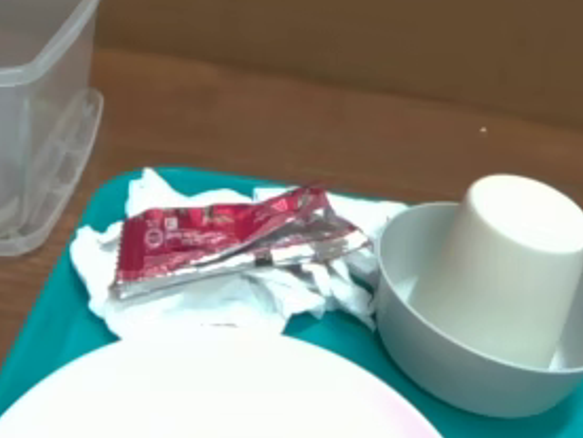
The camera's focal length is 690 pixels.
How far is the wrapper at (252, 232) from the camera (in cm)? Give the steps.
Actual size ≈ 11.5 cm
Edge pixels: (117, 259), (341, 216)
Apparent size = sqrt((341 - 117)^2 + (259 - 216)^2) = 228 px
Depth = focal length * actual size / apparent size = 690 * 11.5 / 228 = 34.8 cm
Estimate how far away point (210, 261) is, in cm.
32.1
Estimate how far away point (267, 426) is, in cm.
27.5
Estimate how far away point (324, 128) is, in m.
0.55
